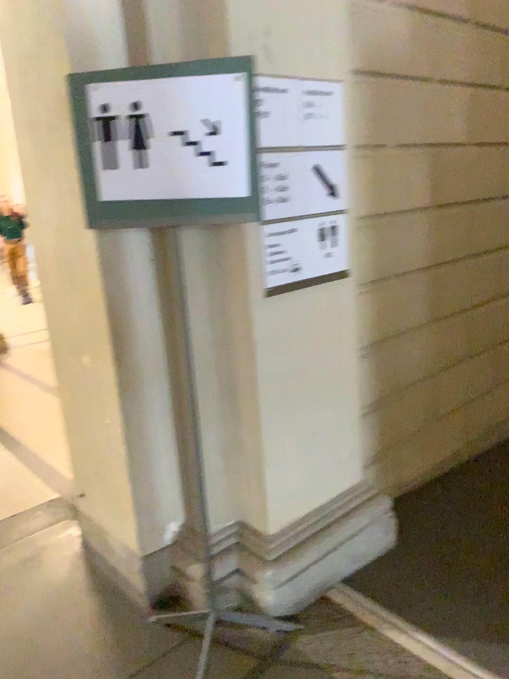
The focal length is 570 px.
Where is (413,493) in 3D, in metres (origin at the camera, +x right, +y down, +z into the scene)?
(0.81, 0.79, 2.88)

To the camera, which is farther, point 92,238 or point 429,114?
point 429,114

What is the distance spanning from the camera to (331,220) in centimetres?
202

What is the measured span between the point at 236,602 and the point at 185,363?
903mm

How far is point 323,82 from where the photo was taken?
190 centimetres

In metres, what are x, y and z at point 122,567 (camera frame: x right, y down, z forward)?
(-0.54, 0.93, 2.28)

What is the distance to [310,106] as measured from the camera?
6.14ft

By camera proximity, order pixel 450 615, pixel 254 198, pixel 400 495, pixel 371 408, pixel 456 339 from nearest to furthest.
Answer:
pixel 254 198 → pixel 450 615 → pixel 371 408 → pixel 400 495 → pixel 456 339

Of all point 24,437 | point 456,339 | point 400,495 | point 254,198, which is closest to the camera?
point 254,198

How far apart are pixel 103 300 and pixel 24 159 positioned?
608 mm

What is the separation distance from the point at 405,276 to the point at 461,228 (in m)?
0.53

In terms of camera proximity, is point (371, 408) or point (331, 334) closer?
point (331, 334)

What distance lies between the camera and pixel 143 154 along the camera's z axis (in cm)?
150

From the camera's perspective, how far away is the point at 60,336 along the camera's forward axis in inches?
86.7

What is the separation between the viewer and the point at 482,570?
2.23 m

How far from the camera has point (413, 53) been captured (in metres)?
2.46

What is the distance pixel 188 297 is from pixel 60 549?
4.61 ft

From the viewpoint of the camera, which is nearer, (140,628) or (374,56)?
(140,628)

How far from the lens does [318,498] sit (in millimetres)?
2213

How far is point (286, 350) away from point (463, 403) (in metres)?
1.67

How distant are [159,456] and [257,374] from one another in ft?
1.68

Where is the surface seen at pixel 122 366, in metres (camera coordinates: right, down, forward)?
(-0.46, 0.10, 1.94)

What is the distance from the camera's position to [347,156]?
6.78ft
